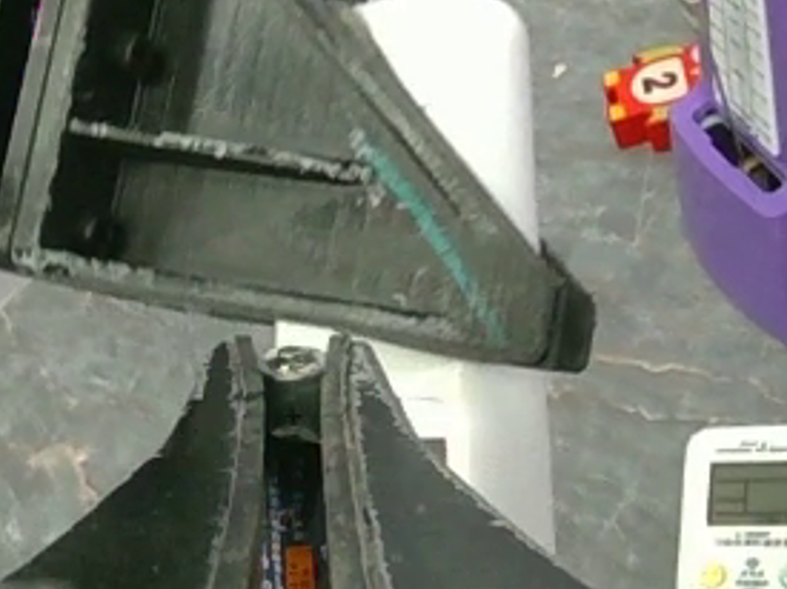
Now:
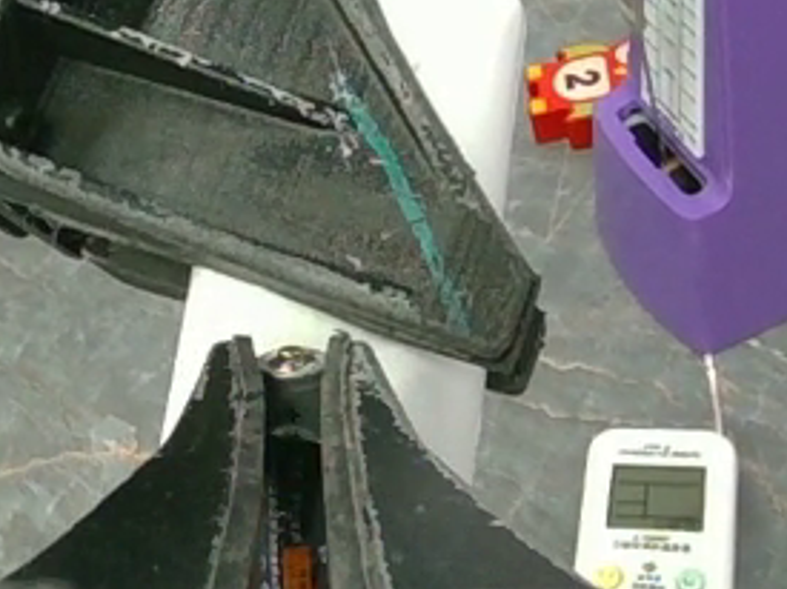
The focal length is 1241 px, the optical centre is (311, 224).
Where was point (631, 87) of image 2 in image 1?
[704, 89]
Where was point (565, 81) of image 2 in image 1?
[642, 85]
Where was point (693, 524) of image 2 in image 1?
out of view
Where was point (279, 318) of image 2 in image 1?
hidden
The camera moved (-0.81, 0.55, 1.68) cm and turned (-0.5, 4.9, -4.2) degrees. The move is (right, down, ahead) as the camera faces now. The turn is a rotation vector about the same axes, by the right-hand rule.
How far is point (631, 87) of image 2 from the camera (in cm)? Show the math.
Same point in image 1: (704, 89)
Lens distortion: small
With the camera's turn undone = (704, 89) rotated by (0.5, -4.9, 4.2) degrees = (599, 106)
Shift in x = 599 − 631 = -32 px
Pixels from centre = 599 − 311 = 288 px
Depth = (focal length × move right − pixels from centre × move ahead) ÷ shift = (1241 × (-0.81) − 288 × 1.68) ÷ (-32) = (-1005.21 − 483.84) ÷ (-32) = -1489.05 ÷ (-32) = 46.5 cm
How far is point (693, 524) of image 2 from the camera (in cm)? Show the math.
Same point in image 1: out of view, so can't triangulate
Depth by eye ≈ 39.7 cm
